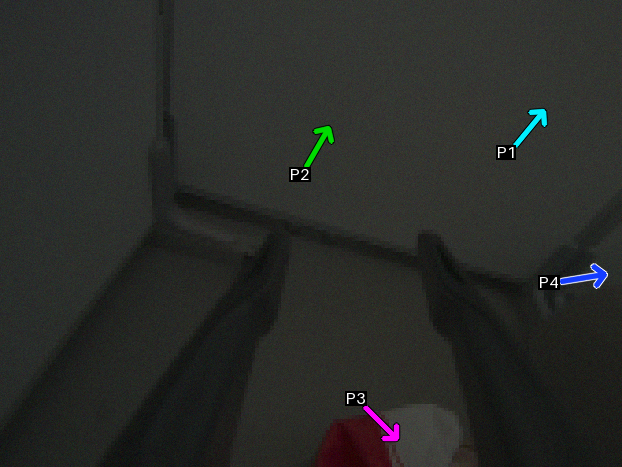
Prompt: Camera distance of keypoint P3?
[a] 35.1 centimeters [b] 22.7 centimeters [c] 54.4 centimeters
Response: a

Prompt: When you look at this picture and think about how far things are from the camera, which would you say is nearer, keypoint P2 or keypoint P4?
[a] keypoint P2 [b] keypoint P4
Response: a

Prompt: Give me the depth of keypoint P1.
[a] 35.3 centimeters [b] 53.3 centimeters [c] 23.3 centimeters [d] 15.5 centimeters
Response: b

